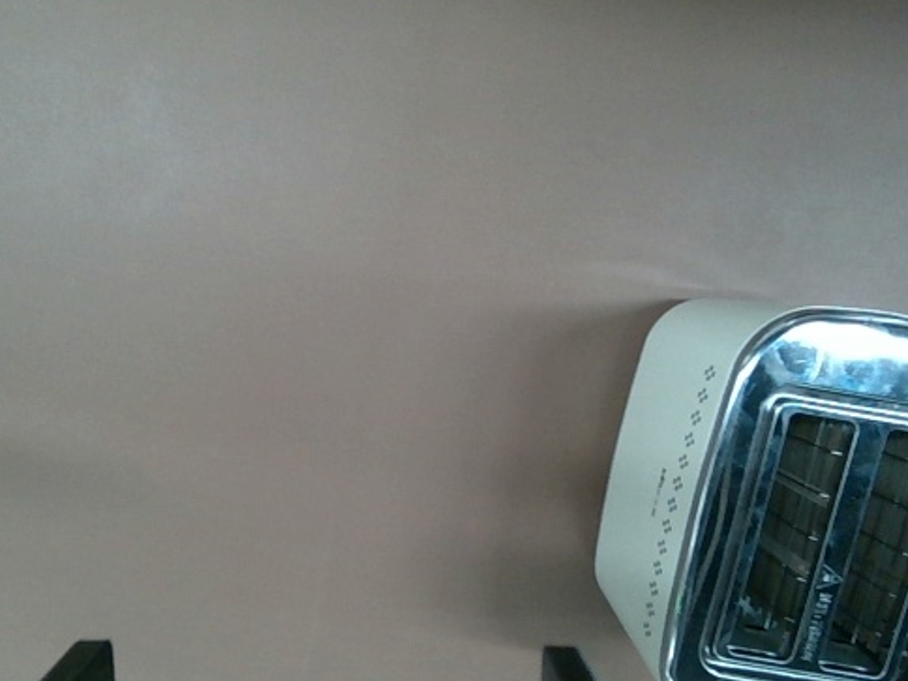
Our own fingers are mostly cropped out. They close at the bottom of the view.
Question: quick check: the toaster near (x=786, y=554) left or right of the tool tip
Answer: Right

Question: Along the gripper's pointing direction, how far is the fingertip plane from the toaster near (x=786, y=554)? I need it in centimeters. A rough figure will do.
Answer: Roughly 25 centimeters

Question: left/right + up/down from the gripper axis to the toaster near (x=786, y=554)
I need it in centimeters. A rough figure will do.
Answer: Right by 25 centimeters / down by 6 centimeters

